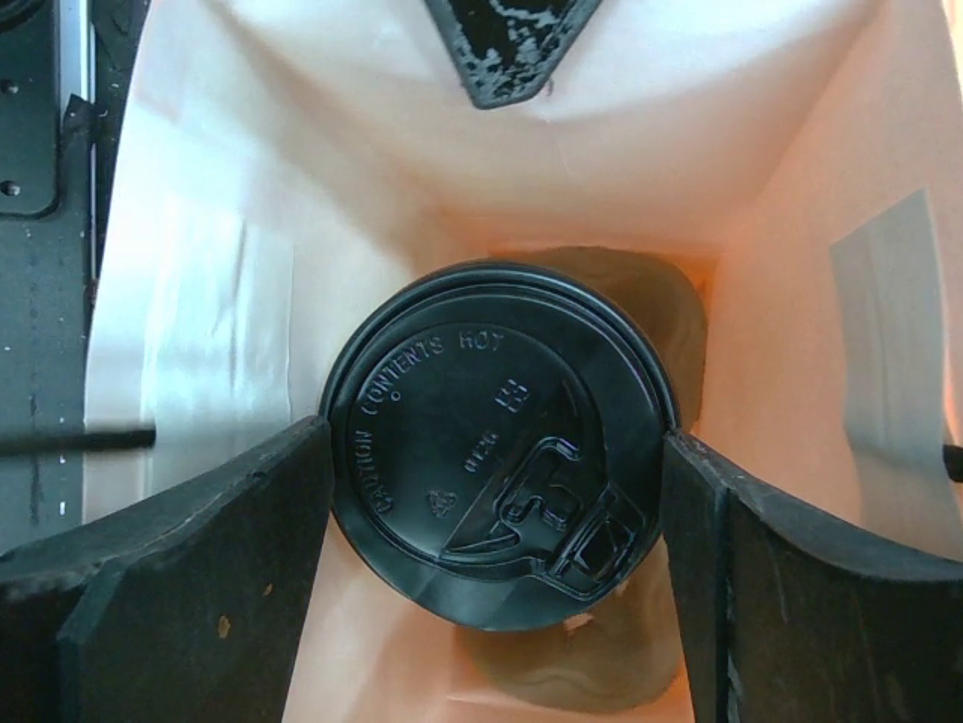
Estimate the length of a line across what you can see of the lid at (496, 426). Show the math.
Physical size ≈ 8.2 cm
Opposite edges: (465, 624), (523, 266)
Apparent size = √((523 - 465)² + (624 - 266)²) = 363 px
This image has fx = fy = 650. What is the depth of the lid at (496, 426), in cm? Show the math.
Depth = focal length · physical size / apparent size = 650 · 8.2 / 363 = 14.7 cm
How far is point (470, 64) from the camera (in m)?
0.12
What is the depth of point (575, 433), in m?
0.14
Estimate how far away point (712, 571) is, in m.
0.10
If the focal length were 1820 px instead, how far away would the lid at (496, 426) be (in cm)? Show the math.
Depth = focal length · physical size / apparent size = 1820 · 8.2 / 363 = 41.1 cm
